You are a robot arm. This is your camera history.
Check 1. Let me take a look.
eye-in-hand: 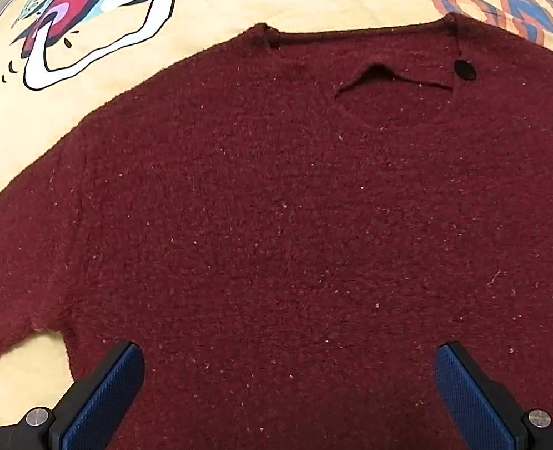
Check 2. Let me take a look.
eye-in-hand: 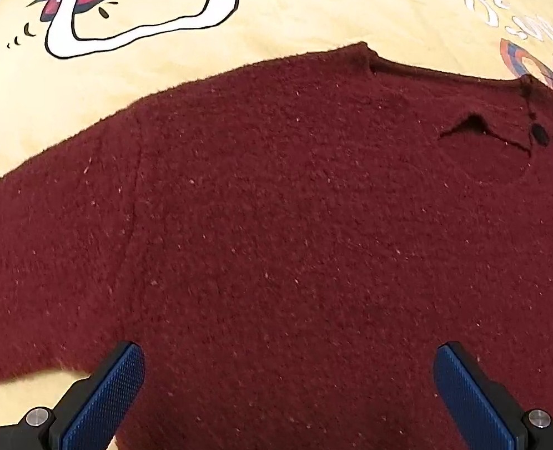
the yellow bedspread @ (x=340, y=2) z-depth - 32.6 cm.
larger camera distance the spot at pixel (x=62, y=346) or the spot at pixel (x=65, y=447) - The spot at pixel (x=62, y=346).
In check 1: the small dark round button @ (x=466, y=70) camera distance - 23.2 cm.
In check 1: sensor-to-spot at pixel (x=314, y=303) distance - 18.6 cm.
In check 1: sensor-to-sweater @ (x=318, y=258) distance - 19.6 cm.
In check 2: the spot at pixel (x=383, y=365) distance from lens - 15.7 cm.
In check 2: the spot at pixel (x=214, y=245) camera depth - 18.1 cm.
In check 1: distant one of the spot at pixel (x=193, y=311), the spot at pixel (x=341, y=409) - The spot at pixel (x=193, y=311).
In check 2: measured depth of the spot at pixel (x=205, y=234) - 18.4 cm.
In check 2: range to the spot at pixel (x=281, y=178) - 20.0 cm.
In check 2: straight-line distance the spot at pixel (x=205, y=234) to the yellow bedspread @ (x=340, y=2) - 31.4 cm.
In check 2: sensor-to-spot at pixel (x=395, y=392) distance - 15.2 cm.
